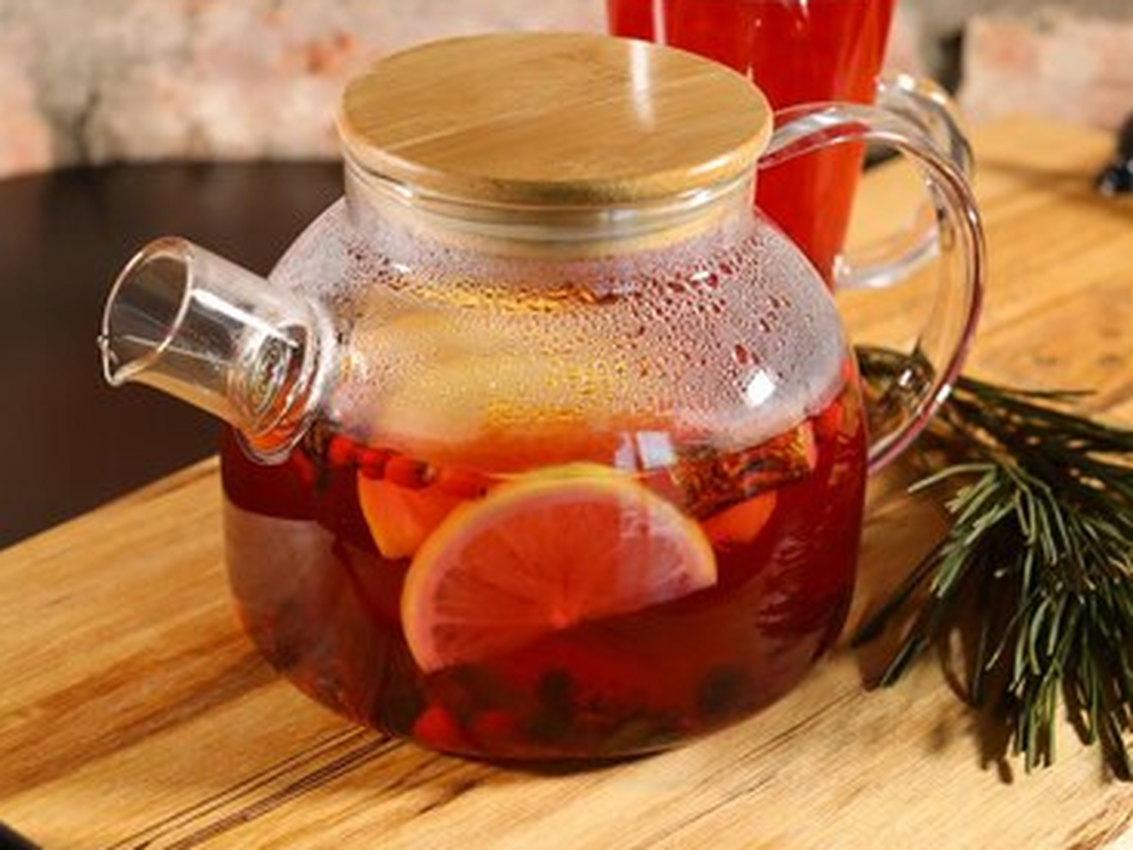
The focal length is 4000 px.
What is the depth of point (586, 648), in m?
0.895
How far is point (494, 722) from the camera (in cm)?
91.2
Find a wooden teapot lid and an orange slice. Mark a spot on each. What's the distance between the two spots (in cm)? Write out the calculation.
Wooden teapot lid: at (552, 121), depth: about 88.8 cm
Orange slice: at (546, 565), depth: about 88.1 cm
Offset in the image plane: about 9.8 cm
Depth offset = 88.8 - 88.1 = 0.7 cm
Total distance = sqrt(offset in the image plane^2 + depth offset^2) = sqrt(9.8^2 + 0.7^2) = 9.8 cm
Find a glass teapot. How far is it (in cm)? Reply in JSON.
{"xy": [546, 398], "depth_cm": 88.2}
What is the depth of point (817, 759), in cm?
94.4
